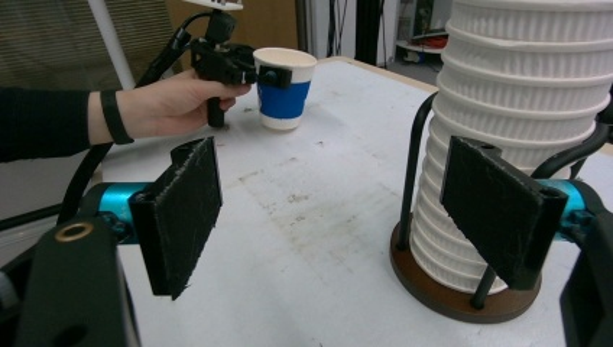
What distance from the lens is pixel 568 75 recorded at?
0.423ft

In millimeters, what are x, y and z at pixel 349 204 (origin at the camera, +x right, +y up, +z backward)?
(43, -32, -314)

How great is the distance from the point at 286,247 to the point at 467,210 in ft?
0.638

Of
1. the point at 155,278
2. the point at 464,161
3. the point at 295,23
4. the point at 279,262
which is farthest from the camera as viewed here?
the point at 295,23

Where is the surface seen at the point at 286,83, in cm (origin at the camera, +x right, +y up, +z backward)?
(-2.3, 10.7, -37.6)

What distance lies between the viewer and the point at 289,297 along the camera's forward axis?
23.2cm

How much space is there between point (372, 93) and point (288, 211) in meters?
0.329

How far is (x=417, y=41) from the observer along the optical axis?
3093 millimetres

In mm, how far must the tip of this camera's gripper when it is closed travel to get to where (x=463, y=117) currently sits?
93

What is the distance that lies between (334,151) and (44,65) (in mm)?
2494

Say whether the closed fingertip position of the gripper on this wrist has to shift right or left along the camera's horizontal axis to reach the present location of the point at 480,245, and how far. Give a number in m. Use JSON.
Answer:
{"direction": "right", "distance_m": 0.042}

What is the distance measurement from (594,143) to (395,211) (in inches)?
6.72

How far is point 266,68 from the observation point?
1.211 ft

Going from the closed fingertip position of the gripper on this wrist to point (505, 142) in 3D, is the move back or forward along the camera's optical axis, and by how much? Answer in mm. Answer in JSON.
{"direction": "forward", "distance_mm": 36}

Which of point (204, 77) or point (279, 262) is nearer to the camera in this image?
point (279, 262)

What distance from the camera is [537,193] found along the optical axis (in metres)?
0.070

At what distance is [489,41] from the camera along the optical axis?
135 millimetres

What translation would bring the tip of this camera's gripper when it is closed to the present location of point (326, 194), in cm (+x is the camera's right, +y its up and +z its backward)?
(1.2, -1.6, -21.7)

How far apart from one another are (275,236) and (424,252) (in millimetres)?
128

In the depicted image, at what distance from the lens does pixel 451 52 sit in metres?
0.161

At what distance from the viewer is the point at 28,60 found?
199.1cm

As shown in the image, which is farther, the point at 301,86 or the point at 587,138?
the point at 301,86

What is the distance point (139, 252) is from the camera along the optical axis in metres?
0.279

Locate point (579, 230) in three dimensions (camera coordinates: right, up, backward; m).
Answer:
(0.064, -0.013, -0.073)

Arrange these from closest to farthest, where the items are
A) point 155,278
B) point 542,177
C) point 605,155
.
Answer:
point 155,278
point 542,177
point 605,155

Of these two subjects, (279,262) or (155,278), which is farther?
(279,262)

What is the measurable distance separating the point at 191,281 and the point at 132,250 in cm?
7.3
